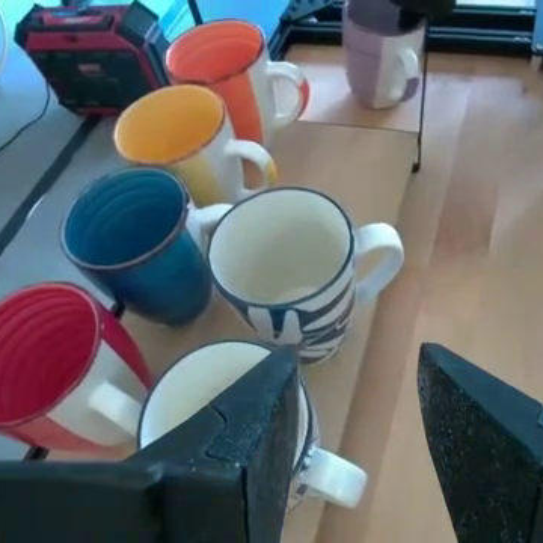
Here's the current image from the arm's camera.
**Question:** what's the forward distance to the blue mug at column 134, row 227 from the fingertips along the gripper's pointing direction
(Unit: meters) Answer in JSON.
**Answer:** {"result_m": 0.251}

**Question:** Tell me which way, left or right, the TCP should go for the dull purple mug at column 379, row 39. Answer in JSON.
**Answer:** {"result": "right"}

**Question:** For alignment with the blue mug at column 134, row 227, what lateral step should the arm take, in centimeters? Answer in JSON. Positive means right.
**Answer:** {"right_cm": -14.1}

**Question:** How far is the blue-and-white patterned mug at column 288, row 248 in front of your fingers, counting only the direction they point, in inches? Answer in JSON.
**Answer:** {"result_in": 7.5}

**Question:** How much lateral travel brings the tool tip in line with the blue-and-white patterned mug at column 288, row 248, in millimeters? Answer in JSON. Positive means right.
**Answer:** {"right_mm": -25}

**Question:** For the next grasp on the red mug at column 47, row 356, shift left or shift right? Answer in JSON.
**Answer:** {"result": "left"}

